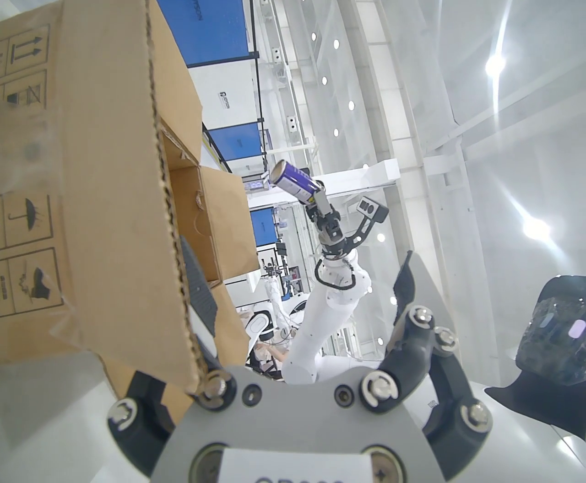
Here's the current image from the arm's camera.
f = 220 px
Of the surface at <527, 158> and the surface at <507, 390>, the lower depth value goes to the surface at <507, 390>.
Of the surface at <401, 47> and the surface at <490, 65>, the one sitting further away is the surface at <401, 47>.
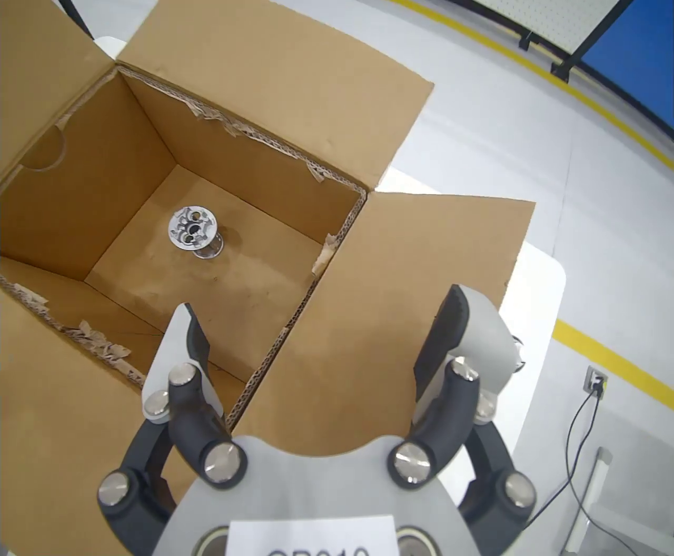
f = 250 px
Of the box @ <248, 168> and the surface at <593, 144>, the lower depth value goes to the box @ <248, 168>.
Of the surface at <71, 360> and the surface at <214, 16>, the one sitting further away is the surface at <214, 16>.
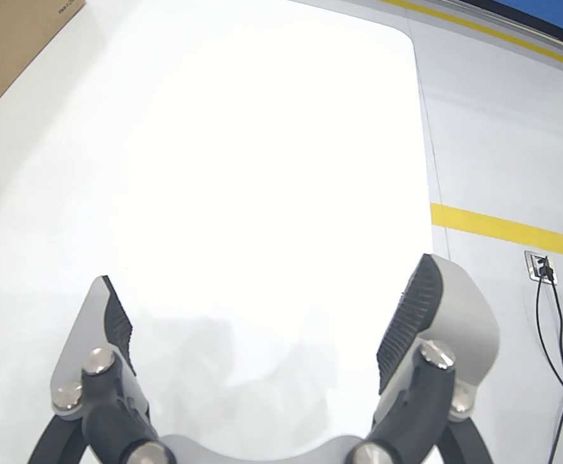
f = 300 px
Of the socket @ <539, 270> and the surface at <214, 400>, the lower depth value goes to the surface at <214, 400>.
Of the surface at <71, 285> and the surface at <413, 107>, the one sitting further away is the surface at <413, 107>.
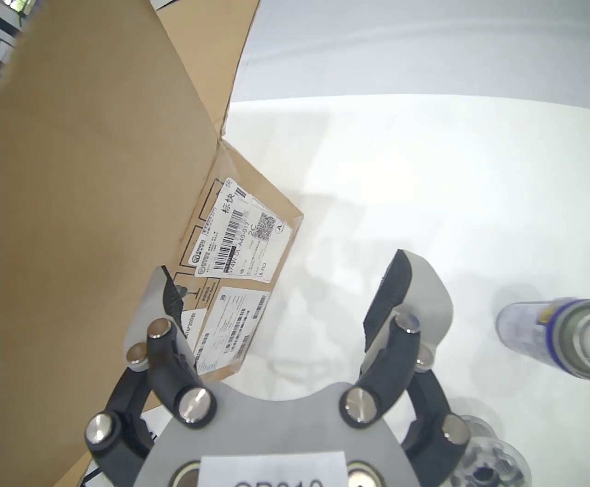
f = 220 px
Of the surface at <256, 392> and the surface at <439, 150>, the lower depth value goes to the surface at <439, 150>.
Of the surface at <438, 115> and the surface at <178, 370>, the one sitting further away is the surface at <438, 115>.
